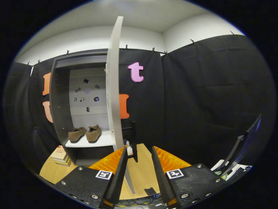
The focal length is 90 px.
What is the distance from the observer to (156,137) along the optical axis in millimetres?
1167

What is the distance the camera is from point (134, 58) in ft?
3.472

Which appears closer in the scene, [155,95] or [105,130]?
[105,130]

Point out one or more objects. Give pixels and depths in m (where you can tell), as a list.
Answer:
- dark stand (132, 136)
- tilted dark screen (242, 147)
- grey shoe cabinet (60, 110): 0.489 m
- white shelf (101, 141): 0.566 m

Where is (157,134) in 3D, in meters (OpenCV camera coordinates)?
(0.241, 0.438, 1.167)

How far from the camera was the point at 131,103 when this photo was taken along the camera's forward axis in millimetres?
1063

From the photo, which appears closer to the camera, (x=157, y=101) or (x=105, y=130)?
(x=105, y=130)

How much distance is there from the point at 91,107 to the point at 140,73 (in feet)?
2.366

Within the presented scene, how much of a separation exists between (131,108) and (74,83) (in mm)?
671

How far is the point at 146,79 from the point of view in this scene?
3.619 feet

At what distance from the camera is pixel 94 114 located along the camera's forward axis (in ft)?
2.369

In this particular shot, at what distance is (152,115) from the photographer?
1.134m

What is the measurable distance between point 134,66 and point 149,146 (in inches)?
46.75

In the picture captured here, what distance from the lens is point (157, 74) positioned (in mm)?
1137

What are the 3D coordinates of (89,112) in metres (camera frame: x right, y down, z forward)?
(-0.407, 0.075, 0.707)

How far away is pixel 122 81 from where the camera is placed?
1.022 m

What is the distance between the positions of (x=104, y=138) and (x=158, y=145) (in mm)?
852
